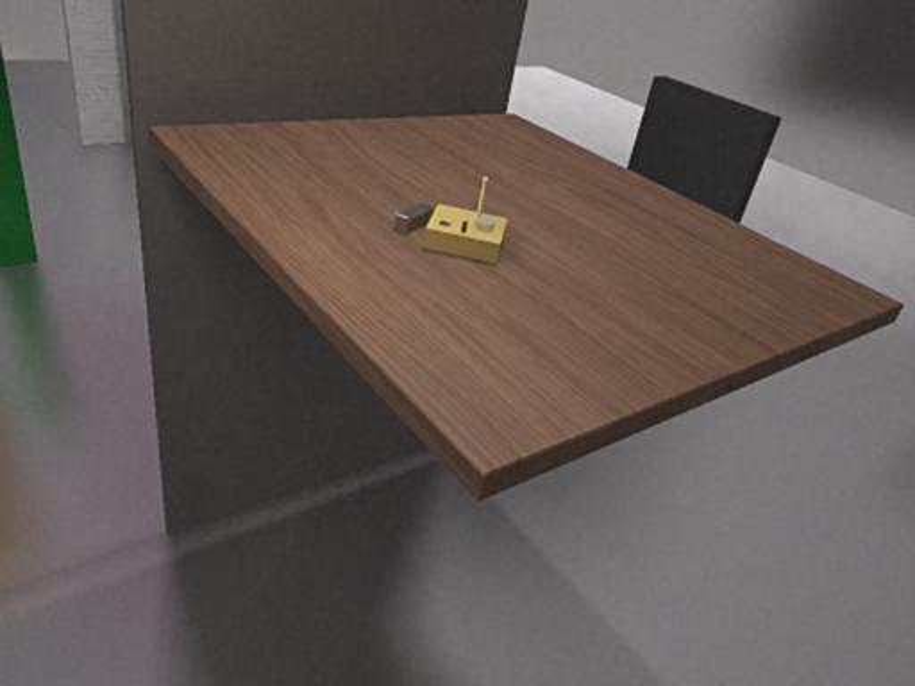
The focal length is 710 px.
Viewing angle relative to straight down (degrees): 58
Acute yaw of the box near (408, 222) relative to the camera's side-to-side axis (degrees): 60
